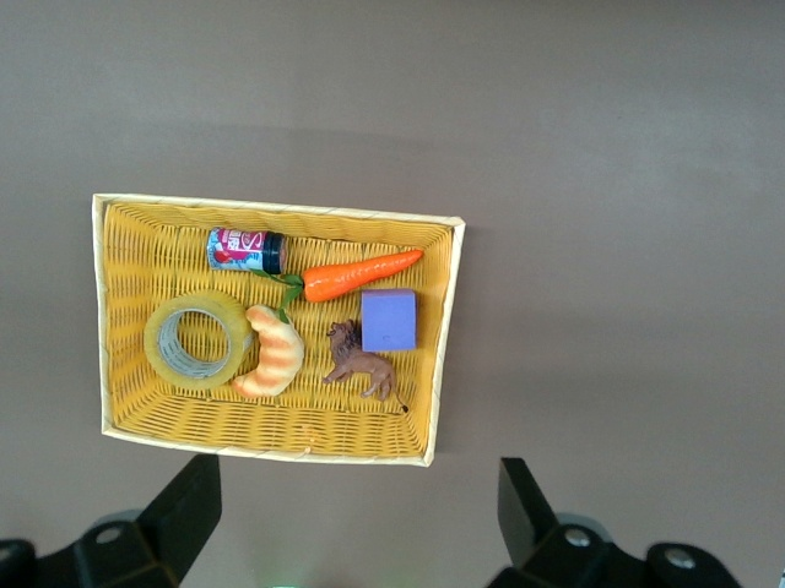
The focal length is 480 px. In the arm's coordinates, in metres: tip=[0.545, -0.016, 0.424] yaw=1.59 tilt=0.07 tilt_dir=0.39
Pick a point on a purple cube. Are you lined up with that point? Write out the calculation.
Purple cube: at (388, 309)
Where the gripper would land: (373, 283)
Error right in the picture ~ 0.016 m
Error up in the picture ~ -0.021 m
Picture right, in the arm's axes = (cos(yaw), sin(yaw)) = (cos(1.59), sin(1.59)) = (-0.019, 1.000)
Picture up, in the arm's axes = (-sin(yaw), cos(yaw)) = (-1.000, -0.019)
Move = error right * picture right + error up * picture up = 0.016 * (-0.019, 1.000) + (-0.021) * (-1.000, -0.019) = (0.021, 0.016) m
Target = tip + move = (0.545, -0.016) + (0.021, 0.016) = (0.566, 0.000) m
Distance to move = sqrt(0.021**2 + 0.016**2) = 0.026 m
Lined up (within 0.02 m)? 0.026 >= 0.02, so no
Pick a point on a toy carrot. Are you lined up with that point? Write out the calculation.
Toy carrot: at (323, 282)
Where the gripper would land: (373, 283)
Error right in the picture ~ -0.058 m
Error up in the picture ~ 0.007 m
Picture right, in the arm's axes = (cos(yaw), sin(yaw)) = (cos(1.59), sin(1.59)) = (-0.019, 1.000)
Picture up, in the arm's axes = (-sin(yaw), cos(yaw)) = (-1.000, -0.019)
Move = error right * picture right + error up * picture up = -0.058 * (-0.019, 1.000) + 0.007 * (-1.000, -0.019) = (-0.006, -0.058) m
Target = tip + move = (0.545, -0.016) + (-0.006, -0.058) = (0.539, -0.074) m
Distance to move = sqrt((-0.006)**2 + (-0.058)**2) = 0.058 m
Lined up (within 0.02 m)? 0.058 >= 0.02, so no
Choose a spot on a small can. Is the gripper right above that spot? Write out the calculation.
Small can: at (233, 250)
Where the gripper would land: (373, 283)
Error right in the picture ~ -0.152 m
Error up in the picture ~ 0.046 m
Picture right, in the arm's axes = (cos(yaw), sin(yaw)) = (cos(1.59), sin(1.59)) = (-0.019, 1.000)
Picture up, in the arm's axes = (-sin(yaw), cos(yaw)) = (-1.000, -0.019)
Move = error right * picture right + error up * picture up = -0.152 * (-0.019, 1.000) + 0.046 * (-1.000, -0.019) = (-0.043, -0.153) m
Target = tip + move = (0.545, -0.016) + (-0.043, -0.153) = (0.502, -0.169) m
Distance to move = sqrt((-0.043)**2 + (-0.153)**2) = 0.159 m
Lined up (within 0.02 m)? 0.159 >= 0.02, so no
